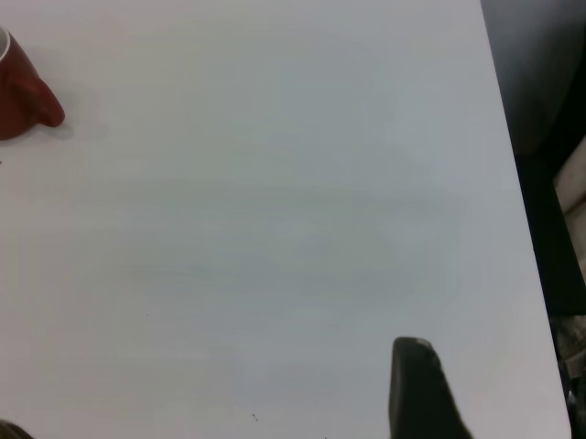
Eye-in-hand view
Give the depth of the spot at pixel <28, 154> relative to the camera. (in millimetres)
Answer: 560 millimetres.
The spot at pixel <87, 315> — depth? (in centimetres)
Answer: 48 centimetres.
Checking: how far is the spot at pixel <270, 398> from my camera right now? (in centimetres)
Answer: 45 centimetres.
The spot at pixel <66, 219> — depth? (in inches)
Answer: 21 inches.
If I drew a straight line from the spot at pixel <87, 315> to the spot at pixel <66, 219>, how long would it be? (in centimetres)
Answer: 10 centimetres.
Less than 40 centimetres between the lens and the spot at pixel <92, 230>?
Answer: Nope.
